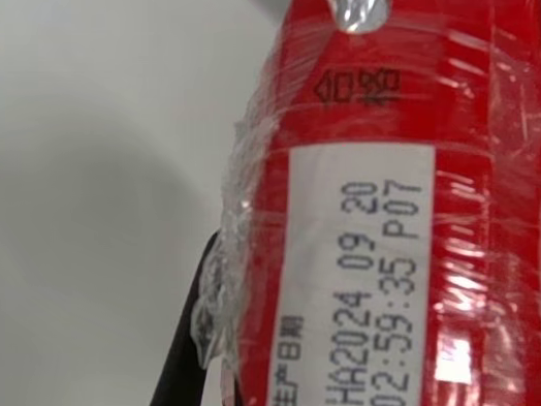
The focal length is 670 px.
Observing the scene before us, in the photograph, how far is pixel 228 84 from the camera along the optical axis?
0.280 meters

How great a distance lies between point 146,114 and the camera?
0.273 m

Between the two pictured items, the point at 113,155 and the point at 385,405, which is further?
the point at 113,155

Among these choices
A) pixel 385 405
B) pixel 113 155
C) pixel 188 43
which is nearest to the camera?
pixel 385 405

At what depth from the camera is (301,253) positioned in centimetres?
6.8

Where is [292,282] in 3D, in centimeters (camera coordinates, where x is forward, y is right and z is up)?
(6.7, 0.2, -0.8)

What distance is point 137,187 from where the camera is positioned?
0.849 ft

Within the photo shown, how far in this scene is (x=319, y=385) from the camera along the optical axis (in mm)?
63

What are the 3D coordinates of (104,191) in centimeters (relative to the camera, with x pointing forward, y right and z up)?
(25.8, -6.3, 0.4)

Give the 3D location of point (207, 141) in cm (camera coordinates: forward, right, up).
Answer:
(26.9, -2.5, 2.4)

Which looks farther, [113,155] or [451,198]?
[113,155]

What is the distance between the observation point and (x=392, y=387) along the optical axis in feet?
0.205

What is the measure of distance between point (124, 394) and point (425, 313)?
0.596 ft

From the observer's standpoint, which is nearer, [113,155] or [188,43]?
[113,155]

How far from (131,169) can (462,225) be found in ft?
0.685

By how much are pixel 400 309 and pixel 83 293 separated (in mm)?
194

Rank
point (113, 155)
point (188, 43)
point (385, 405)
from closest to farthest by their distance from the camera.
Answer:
1. point (385, 405)
2. point (113, 155)
3. point (188, 43)

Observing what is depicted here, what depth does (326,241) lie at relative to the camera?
0.068 m

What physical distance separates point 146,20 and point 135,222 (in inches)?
3.71

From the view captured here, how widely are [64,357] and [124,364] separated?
0.021m

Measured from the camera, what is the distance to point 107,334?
234 mm

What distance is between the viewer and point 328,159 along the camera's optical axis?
0.071m

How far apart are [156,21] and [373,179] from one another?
0.799 feet
